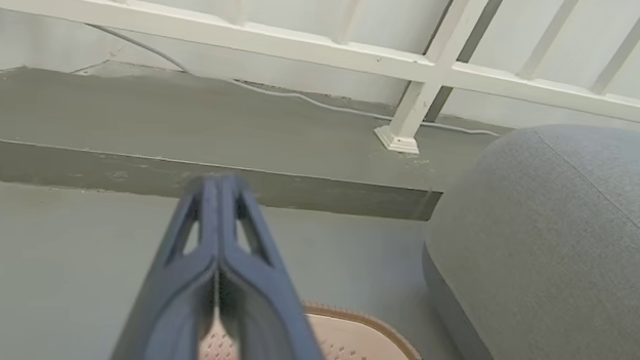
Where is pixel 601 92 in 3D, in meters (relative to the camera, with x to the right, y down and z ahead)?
(0.565, -0.181, 1.159)

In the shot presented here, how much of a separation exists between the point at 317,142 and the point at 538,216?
1.461 feet

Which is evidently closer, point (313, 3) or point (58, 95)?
point (58, 95)

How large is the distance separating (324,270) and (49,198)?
43.8 cm

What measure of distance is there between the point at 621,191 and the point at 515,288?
147 mm

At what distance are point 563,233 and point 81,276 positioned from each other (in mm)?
566

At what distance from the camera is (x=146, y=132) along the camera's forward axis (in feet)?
2.611

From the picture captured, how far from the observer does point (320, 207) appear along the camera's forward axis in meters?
0.917

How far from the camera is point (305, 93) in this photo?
114.5cm

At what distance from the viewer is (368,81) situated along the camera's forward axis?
1.170 meters

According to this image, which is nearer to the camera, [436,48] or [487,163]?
[487,163]

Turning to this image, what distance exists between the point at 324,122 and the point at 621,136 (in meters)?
0.512

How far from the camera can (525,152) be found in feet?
2.206

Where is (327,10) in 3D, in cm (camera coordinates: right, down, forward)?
(1.5, -36.9, 110.6)

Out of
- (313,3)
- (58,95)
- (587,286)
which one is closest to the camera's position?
(587,286)

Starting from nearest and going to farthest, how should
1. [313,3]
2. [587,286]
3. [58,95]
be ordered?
[587,286] < [58,95] < [313,3]

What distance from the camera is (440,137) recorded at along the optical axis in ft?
3.913

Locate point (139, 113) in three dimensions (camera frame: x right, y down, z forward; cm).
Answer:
(-31.4, -11.8, 83.6)

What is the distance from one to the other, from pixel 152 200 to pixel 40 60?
0.373 m

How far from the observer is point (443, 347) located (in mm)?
767

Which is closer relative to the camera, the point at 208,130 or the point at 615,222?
the point at 615,222

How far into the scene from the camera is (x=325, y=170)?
0.900m

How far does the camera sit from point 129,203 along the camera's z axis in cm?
75.0
